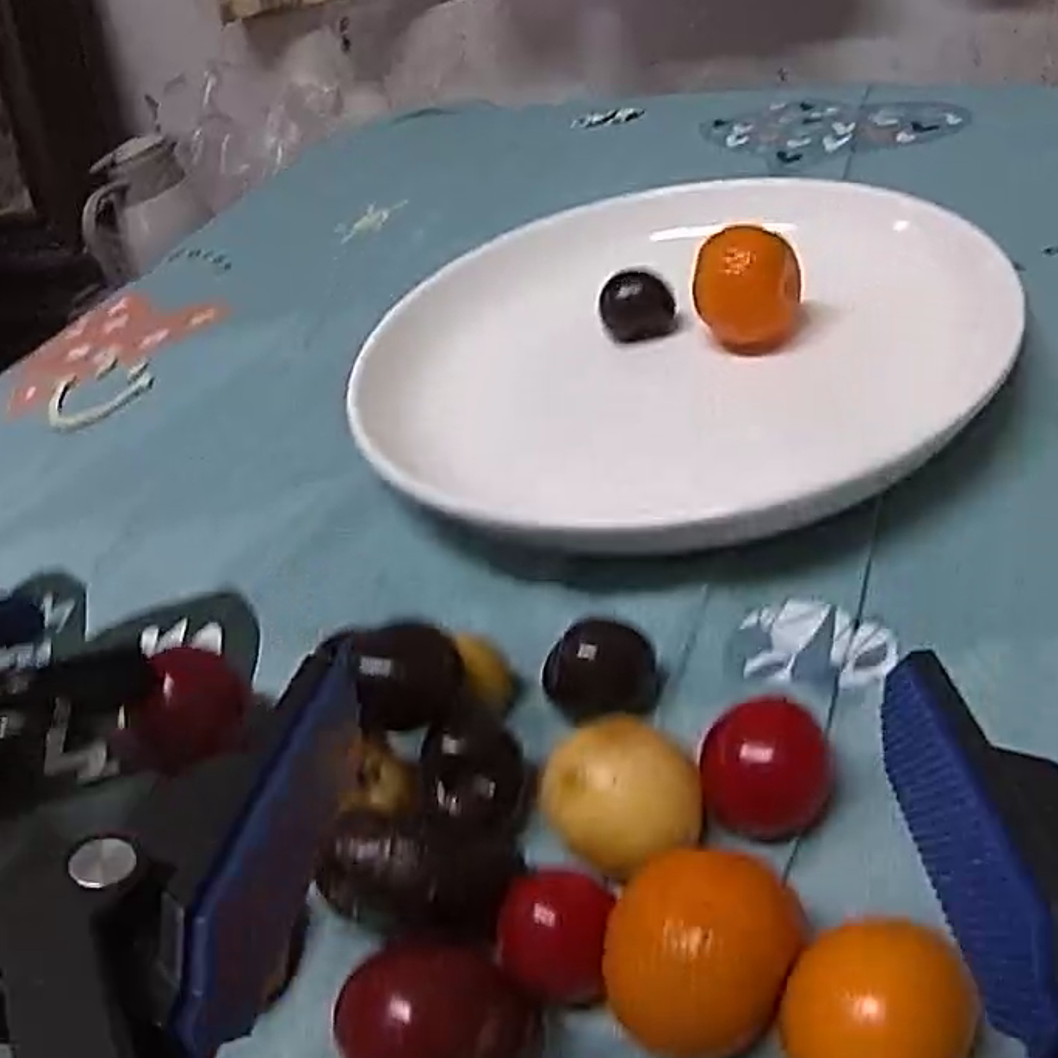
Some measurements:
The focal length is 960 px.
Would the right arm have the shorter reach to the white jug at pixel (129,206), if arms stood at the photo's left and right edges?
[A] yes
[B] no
B

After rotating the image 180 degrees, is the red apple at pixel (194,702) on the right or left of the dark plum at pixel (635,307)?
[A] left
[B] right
B

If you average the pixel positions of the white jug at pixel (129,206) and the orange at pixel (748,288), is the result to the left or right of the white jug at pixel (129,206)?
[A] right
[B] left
A

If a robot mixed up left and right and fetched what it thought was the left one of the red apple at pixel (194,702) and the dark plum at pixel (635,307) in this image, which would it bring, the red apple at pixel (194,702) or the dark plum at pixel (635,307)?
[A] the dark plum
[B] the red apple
A

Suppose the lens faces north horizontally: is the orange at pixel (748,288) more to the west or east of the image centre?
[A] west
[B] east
B

